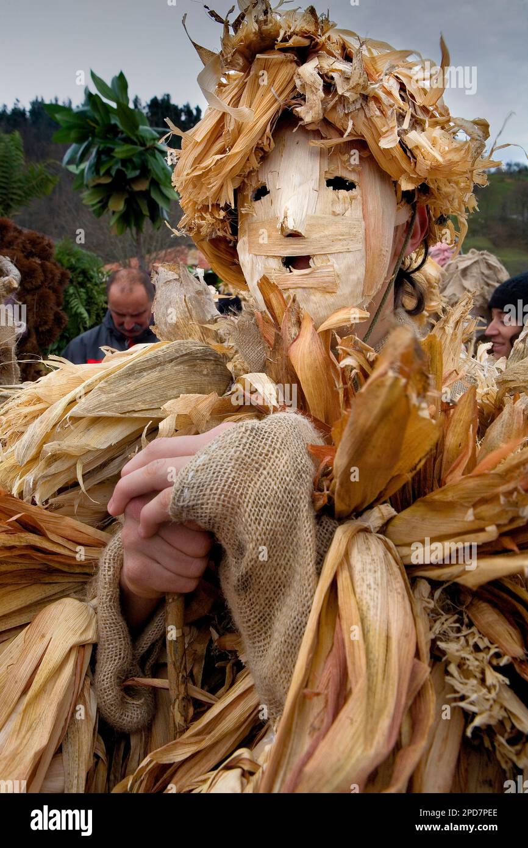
the green laurel plant at <116, 158> real width (inches) = 12.7
the green laurel plant at <116, 158> estimated length (inches) = 24.8
